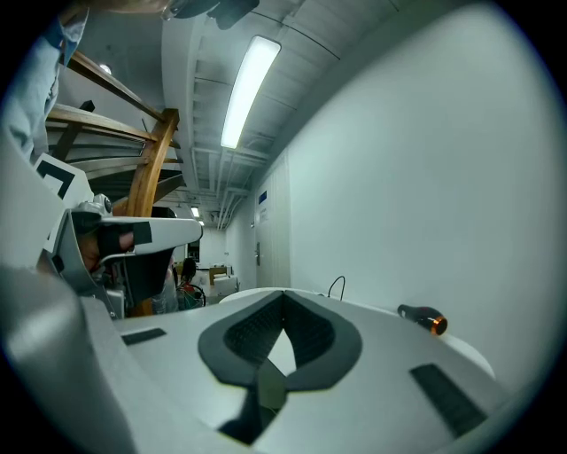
Question: Quick one: the point at (248, 243) or the point at (212, 200), which is farther out from the camera?
Answer: point at (212, 200)

Question: Depth reading at the point at (231, 154), in feet? No need to be exact. Number only.
Answer: 5

Question: What is the distance between the camera and the point at (259, 210), in feet? No need to be exact. Number only.
Answer: 6

Question: Between the point at (364, 170) and the point at (300, 207), which is at greater depth?
Answer: point at (300, 207)

Question: How far into the scene is the point at (301, 183), counting from the camera, in feet? No need to be exact. Number only.
Answer: 3

